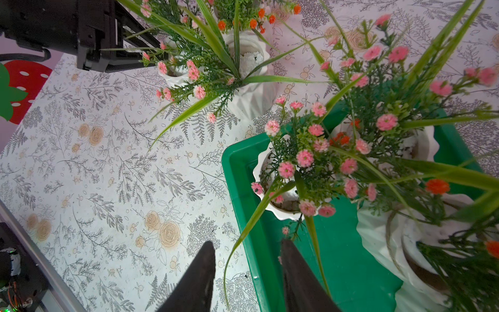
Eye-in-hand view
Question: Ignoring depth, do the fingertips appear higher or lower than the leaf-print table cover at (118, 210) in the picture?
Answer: Lower.

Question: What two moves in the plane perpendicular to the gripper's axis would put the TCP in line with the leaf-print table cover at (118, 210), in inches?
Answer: Left by 9.4 in; down by 5.7 in.

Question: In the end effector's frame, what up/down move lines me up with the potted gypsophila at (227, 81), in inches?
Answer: Up by 2.6 in.

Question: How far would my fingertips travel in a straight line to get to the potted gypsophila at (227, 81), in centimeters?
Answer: ~16.6 cm.

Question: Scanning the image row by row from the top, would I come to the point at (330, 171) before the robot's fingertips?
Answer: Yes.

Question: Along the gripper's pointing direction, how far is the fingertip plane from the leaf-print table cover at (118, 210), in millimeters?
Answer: ~181 mm.

